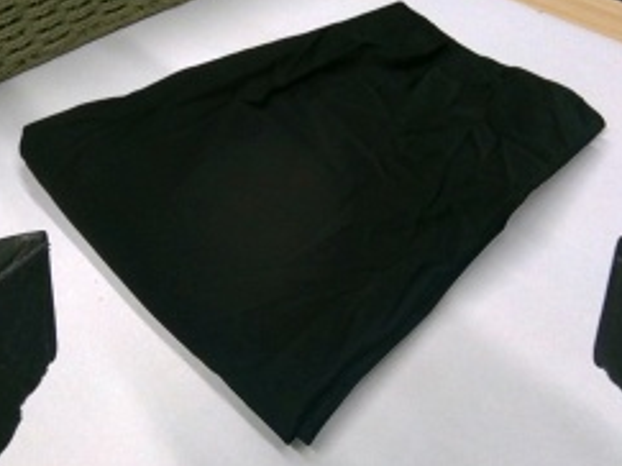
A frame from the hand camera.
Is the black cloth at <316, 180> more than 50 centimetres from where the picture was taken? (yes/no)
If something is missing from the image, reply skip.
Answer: No.
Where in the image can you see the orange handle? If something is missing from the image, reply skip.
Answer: skip
